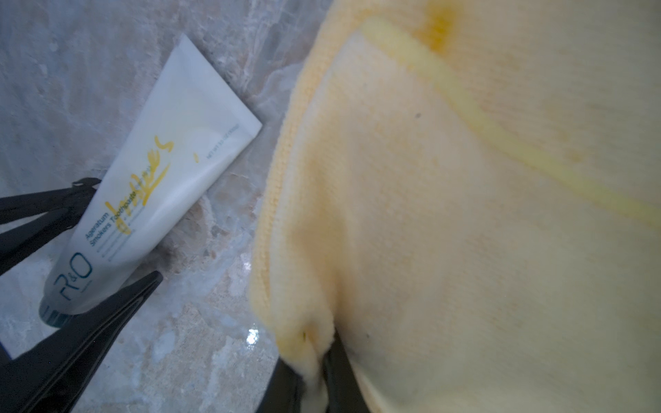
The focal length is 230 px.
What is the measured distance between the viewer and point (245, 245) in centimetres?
12.7

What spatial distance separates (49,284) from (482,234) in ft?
0.74

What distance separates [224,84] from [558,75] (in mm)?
121

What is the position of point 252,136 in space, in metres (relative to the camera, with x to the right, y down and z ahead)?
(-0.031, -0.031, 0.109)

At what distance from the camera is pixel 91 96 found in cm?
12.8

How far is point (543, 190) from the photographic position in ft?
0.24

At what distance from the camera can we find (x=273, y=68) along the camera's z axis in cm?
10.0

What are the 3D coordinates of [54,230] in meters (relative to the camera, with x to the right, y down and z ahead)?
(-0.154, 0.013, 0.134)

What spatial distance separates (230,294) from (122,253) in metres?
0.06

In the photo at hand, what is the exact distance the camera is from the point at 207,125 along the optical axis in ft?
0.37

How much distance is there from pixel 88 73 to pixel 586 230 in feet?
0.75

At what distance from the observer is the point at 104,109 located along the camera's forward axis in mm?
128

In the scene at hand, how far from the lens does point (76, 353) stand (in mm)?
106

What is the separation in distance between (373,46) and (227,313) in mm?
149

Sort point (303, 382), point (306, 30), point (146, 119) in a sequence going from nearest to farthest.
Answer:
point (303, 382) → point (306, 30) → point (146, 119)

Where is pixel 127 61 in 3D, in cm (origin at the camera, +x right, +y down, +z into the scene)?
(-9.7, -6.9, 11.7)

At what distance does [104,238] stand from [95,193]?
24mm

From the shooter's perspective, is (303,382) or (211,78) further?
(211,78)

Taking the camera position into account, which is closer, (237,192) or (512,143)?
(512,143)

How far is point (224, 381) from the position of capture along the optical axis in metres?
0.16

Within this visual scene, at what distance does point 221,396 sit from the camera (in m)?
0.17

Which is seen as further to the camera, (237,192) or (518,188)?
(237,192)

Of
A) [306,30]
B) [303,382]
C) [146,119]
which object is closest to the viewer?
[303,382]
